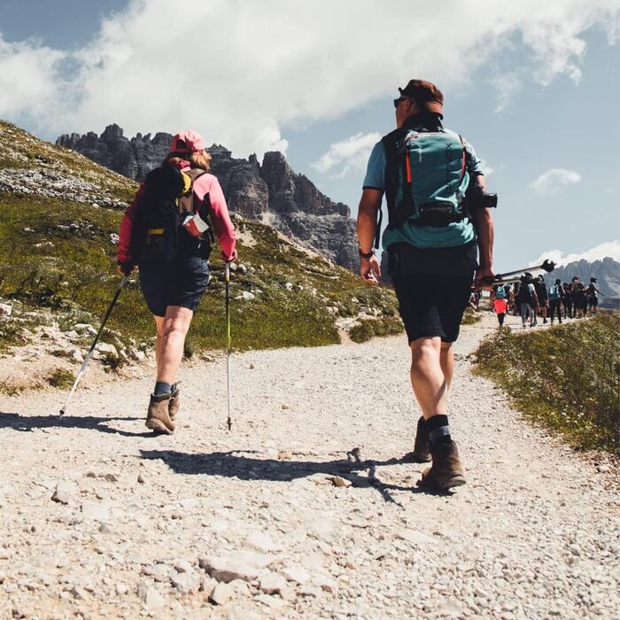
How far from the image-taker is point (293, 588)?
2.78m

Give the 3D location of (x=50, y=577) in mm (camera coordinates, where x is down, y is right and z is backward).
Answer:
(1336, -1296, -2633)

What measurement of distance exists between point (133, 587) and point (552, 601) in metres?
2.21

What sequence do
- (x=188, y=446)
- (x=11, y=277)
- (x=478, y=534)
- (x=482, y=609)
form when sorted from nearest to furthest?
(x=482, y=609) < (x=478, y=534) < (x=188, y=446) < (x=11, y=277)

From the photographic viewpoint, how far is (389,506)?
407 cm

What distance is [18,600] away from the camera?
2.45 m

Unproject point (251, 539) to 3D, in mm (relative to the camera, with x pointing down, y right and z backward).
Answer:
(1401, -359, -3209)

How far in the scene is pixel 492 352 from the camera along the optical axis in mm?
14344

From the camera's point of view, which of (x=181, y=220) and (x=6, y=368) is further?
(x=6, y=368)

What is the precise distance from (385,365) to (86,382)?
7338 mm

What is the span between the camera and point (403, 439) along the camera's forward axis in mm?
6609

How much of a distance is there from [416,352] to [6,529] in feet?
10.6

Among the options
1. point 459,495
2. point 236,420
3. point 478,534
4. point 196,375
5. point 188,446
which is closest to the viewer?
point 478,534

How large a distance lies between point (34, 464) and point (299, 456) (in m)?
2.44

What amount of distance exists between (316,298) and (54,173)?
31455 mm

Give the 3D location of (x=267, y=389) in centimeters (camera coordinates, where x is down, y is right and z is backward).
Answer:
(147, -80, -975)

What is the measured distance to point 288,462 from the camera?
5.14 m

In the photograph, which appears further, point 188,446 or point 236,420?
point 236,420

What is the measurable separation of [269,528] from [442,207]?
113 inches

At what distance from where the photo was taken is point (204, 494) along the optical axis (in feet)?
12.9

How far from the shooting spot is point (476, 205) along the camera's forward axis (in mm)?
4855

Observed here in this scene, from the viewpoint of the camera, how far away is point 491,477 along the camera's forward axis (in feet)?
16.6

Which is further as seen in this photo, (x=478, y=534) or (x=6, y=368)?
(x=6, y=368)
